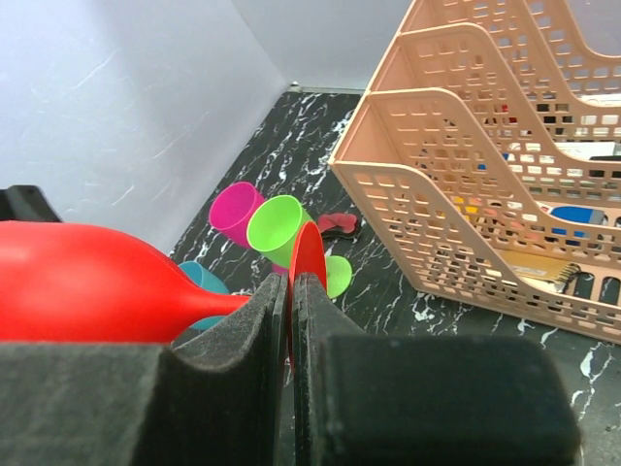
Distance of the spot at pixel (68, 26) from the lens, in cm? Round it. 64 cm
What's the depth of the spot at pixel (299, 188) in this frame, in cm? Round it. 74 cm
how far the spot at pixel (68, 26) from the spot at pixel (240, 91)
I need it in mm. 361 mm
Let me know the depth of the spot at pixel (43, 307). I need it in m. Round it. 0.16 m
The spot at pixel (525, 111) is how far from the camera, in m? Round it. 0.38 m
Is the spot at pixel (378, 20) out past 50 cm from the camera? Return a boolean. true
